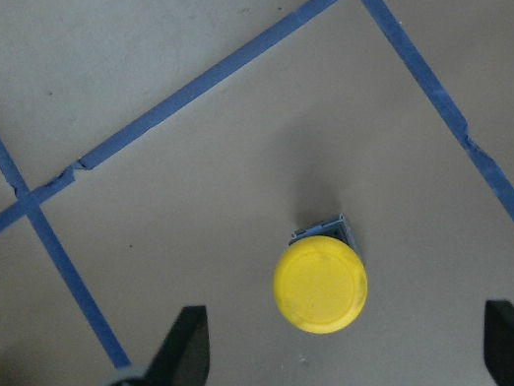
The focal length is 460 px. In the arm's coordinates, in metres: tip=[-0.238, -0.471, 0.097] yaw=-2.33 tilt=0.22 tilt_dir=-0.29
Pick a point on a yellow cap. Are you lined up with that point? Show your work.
Yellow cap: at (321, 285)
Spot straight below the gripper: (346, 295)
Offset right in the picture ≈ -0.011 m
Offset up in the picture ≈ 0.004 m
Picture right, in the arm's axes = (cos(yaw), sin(yaw)) = (cos(-2.33), sin(-2.33)) = (-0.688, -0.725)
Picture up, in the arm's axes = (-sin(yaw), cos(yaw)) = (0.725, -0.688)
Move = offset right × picture right + offset up × picture up = -0.011 × (-0.688, -0.725) + 0.004 × (0.725, -0.688) = (0.010, 0.005) m
Goal = tip + move = (-0.238, -0.471) + (0.010, 0.005) = (-0.228, -0.466) m
Distance to move = √(0.010² + 0.005²) = 0.011 m
Lined up (within 0.02 m)? 0.011 < 0.02, so yes
